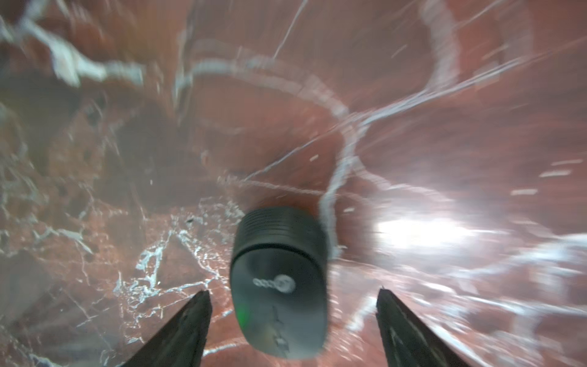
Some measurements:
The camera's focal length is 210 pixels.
> If the hand keeps moving straight where it points, how far until the fingertips are level with the white logo? Round it. Don't use digits.
one centimetre
> gripper pushed 3.5 centimetres where it points... still short of the black mouse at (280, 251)? Return a boolean.
false
> Report the horizontal and vertical correction that brings the gripper in line with the black mouse. Round it. Don't use digits.
one centimetre left, one centimetre up
